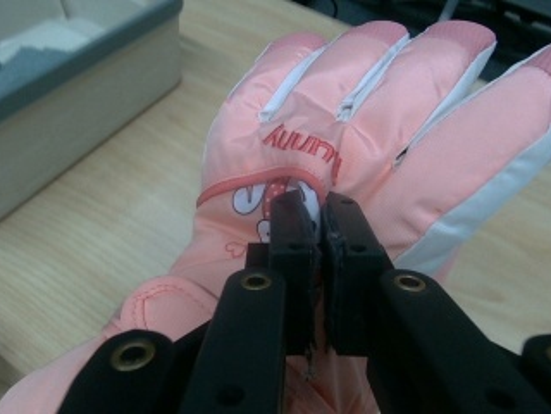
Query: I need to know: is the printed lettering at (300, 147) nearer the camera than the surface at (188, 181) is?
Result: yes
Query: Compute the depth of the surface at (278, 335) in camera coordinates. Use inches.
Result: Maybe 2.3 in.
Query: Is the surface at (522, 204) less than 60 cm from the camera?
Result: yes
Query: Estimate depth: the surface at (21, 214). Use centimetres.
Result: 26.8 cm, roughly.
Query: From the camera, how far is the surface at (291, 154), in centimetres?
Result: The surface at (291, 154) sits about 12.6 cm away.
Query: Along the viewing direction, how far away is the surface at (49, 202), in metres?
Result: That's 0.275 m.
